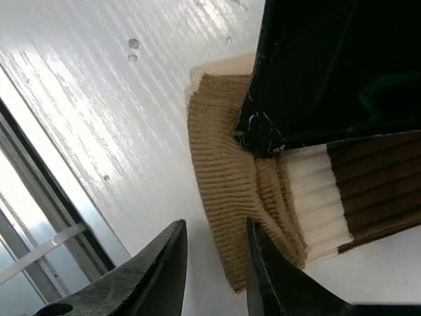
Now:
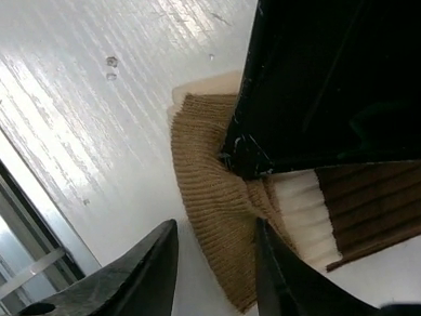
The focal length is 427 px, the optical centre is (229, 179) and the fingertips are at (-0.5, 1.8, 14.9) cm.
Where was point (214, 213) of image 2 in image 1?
[224, 193]
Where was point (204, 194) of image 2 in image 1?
[215, 173]
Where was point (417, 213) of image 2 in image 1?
out of view
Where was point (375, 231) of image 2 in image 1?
[387, 213]
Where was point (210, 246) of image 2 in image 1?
[220, 229]
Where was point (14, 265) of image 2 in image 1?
[37, 236]
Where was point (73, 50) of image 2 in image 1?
[97, 32]
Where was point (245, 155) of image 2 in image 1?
[258, 132]
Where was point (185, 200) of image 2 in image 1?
[198, 178]
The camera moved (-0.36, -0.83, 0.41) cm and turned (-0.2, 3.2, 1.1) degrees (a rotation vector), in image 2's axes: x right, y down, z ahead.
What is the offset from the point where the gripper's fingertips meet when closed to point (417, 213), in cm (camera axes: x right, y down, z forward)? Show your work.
Match in image 1: out of view, so can't triangulate
Depth by eye ≈ 16.1 cm
Right of the camera = (x - centre x) · depth / focal length = (417 - 229) · 16.1 / 427 = 7.1 cm
Down from the camera = (y - centre y) · depth / focal length = (213 - 179) · 16.1 / 427 = 1.3 cm
Offset = (right, down, depth) - fingertips = (7.1, 1.3, 16.1) - (-0.5, 1.8, 14.9) = (7.6, -0.5, 1.2) cm
Between the fingers? no
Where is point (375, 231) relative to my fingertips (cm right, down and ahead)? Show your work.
Match in image 1: (387, 213)
Lens distortion: small
With the camera's turn undone = (387, 213) rotated by (0.2, -3.2, -1.1) degrees = (361, 208)
Disparity in y = 208 - 231 = -23 px
Pixels from centre = 208 - 179 = 29 px
Depth = (focal length · move down - pixels from centre · move ahead) / disparity = (427 · (-0.83) - 29 · 0.41) / (-23) = (-354.41 - 11.89) / (-23) = -366.3 / (-23) = 15.9 cm
Right of the camera = (x - centre x) · depth / focal length = (375 - 229) · 15.9 / 427 = 5.4 cm
Down from the camera = (y - centre y) · depth / focal length = (231 - 179) · 15.9 / 427 = 1.9 cm
Offset = (right, down, depth) - fingertips = (5.4, 1.9, 15.9) - (-0.5, 1.8, 14.9) = (5.9, 0.1, 1.0) cm
Between the fingers? no
